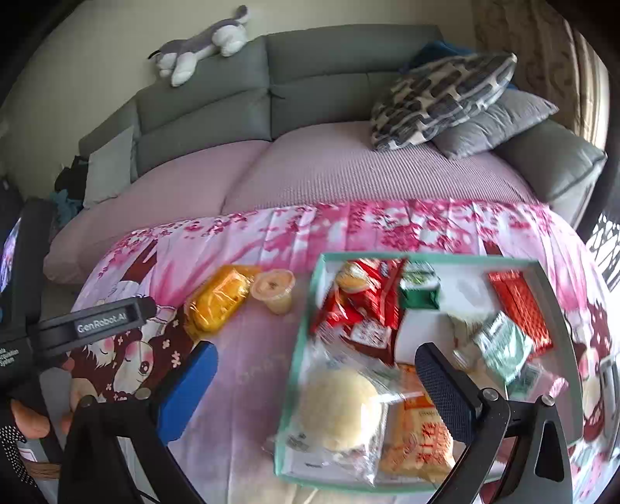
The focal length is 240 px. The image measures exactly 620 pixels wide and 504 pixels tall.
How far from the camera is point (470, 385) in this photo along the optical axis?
6.7 cm

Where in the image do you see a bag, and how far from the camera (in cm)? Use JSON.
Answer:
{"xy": [337, 407], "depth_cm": 12.4}

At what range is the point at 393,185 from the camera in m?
0.400

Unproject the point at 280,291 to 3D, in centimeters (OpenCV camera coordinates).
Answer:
(-3.3, 1.8, 23.3)

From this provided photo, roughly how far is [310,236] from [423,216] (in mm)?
173

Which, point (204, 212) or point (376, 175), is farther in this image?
point (204, 212)

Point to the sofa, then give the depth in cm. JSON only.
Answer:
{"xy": [318, 93], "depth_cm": 71.1}

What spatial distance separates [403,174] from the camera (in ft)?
1.345

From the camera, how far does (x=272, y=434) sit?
0.566 feet

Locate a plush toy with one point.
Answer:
(202, 47)

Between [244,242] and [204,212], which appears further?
[204,212]

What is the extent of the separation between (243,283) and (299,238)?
117mm

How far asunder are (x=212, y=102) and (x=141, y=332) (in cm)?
101.0

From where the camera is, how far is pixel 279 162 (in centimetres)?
53.4

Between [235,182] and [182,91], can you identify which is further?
[182,91]

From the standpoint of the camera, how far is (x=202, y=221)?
1.384 ft

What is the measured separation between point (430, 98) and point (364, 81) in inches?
18.30

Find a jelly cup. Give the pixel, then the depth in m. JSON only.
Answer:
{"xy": [273, 295], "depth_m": 0.232}

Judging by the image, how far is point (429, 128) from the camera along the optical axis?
1.317 feet

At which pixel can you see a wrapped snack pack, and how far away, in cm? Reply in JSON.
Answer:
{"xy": [219, 299], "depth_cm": 23.6}

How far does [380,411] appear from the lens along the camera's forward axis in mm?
129

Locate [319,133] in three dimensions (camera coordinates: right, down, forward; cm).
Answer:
(1.6, -43.1, 64.8)

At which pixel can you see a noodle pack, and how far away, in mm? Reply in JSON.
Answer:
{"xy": [417, 438], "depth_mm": 122}
